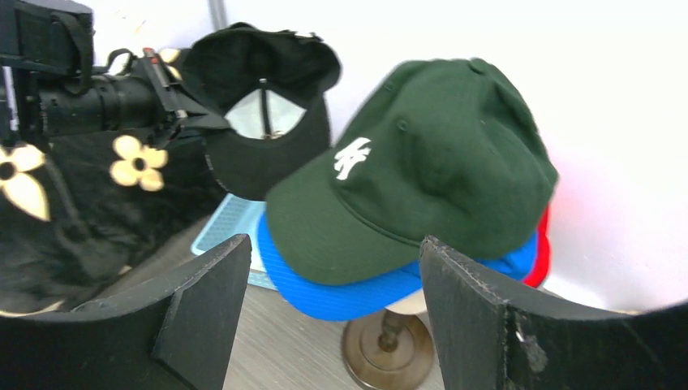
For this image, determine the depth of pixel (x=496, y=267). Give it in mm. Number only. 276
From where this photo was taken, how far away is pixel (x=536, y=373), in mm? Number only. 63
Camera-to-pixel (x=274, y=369) range, in mm? Number only. 571
How much farther than pixel (x=171, y=332) is pixel (x=283, y=171) from the camera, in mm? Number only. 408
Estimate the real-world distance between pixel (x=635, y=286) and pixel (x=128, y=140). Give it in mm. Number only. 940
Quick one: depth of pixel (x=635, y=286), in mm? Number only. 608
So how far away from us is pixel (x=128, y=140) in this picture, in mm? Number only. 636
